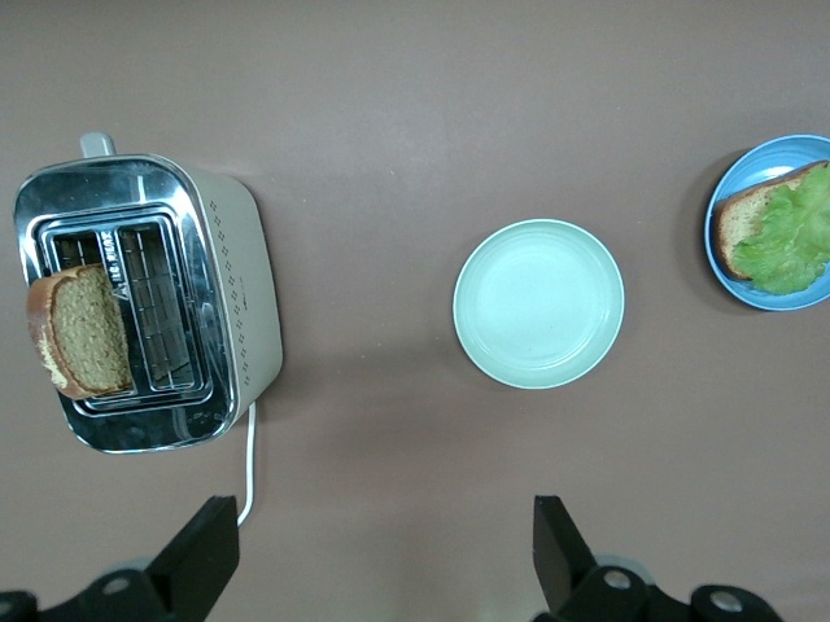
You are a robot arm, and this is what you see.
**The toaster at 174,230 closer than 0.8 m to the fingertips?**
yes

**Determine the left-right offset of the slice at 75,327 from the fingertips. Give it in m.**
left: 0.258

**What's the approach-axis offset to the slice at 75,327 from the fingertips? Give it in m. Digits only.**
0.227

